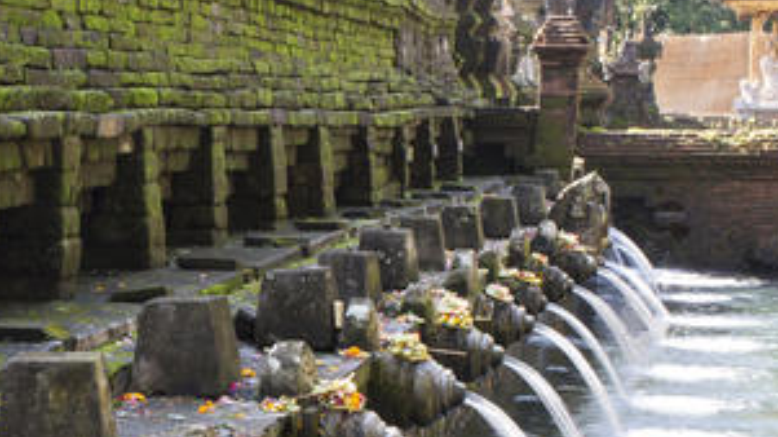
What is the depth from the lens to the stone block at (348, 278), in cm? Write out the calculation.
Edge pixels: (319, 262), (379, 262)
True size across the line of sight ≈ 34.7 cm
Apparent size = 379 - 319 = 60 px
Focal length ≈ 1780 px
Distance from the camera = focal length × true size / apparent size = 1780 × 34.7 / 60 = 1029.4 cm
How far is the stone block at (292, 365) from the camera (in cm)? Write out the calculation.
Edge pixels: (259, 369), (318, 369)
True size across the line of sight ≈ 26.4 cm
Apparent size = 318 - 259 = 59 px
Distance from the camera = focal length × true size / apparent size = 1780 × 26.4 / 59 = 796.5 cm
